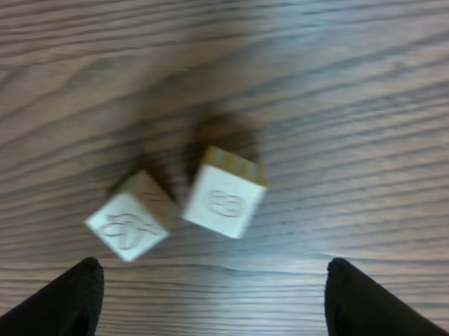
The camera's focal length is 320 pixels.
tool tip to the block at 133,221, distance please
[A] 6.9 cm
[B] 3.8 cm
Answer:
A
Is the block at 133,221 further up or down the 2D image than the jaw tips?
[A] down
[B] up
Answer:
B
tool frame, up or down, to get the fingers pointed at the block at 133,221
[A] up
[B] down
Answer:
B
